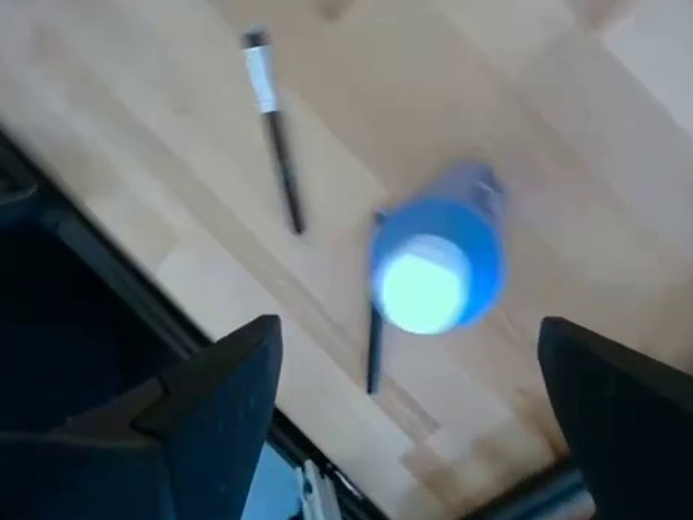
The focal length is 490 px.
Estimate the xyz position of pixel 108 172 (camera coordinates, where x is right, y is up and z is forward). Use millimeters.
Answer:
(-180, 66, 374)

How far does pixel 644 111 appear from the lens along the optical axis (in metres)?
0.253

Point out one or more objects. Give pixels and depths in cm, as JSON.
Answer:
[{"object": "purple bottle", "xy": [435, 271], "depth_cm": 14.6}]

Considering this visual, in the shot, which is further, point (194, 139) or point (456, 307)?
point (194, 139)

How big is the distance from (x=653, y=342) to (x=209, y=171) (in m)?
0.309

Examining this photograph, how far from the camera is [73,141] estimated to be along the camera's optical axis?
1.230ft

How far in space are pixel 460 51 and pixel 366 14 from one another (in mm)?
60

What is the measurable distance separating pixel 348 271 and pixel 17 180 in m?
0.263

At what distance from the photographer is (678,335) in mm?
278

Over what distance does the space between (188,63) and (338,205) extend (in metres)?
0.138

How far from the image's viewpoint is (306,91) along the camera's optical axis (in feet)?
1.011

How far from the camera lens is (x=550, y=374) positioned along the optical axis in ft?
0.328

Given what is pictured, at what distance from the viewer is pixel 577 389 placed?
89 mm

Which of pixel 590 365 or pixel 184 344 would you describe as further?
pixel 184 344

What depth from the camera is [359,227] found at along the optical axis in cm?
32.3

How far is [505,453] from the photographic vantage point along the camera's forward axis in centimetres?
33.5

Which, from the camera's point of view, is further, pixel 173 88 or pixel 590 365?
pixel 173 88

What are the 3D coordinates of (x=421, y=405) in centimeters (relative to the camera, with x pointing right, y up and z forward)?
(5.4, -10.4, 34.5)
